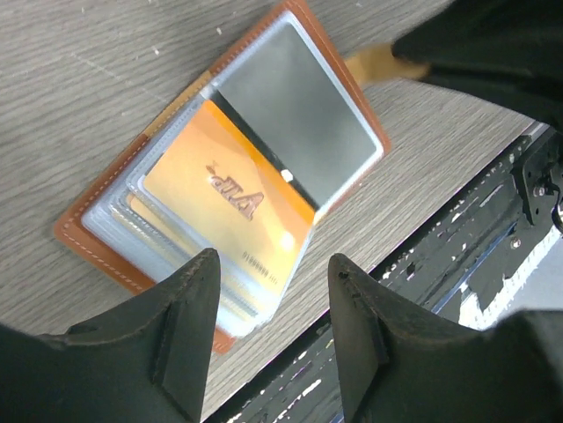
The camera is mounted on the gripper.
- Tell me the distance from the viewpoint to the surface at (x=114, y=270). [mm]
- 164 mm or so.
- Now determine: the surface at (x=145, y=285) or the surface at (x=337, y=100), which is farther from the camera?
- The surface at (x=337, y=100).
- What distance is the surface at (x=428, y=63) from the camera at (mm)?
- 178 mm, roughly.
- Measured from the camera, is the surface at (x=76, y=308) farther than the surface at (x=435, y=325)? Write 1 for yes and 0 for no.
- 1
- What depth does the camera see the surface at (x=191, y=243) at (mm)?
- That's 165 mm.
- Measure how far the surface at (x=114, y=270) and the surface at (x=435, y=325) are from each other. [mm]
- Somewhere around 137 mm.
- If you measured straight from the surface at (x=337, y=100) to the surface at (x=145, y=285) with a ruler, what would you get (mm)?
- Just about 136 mm.
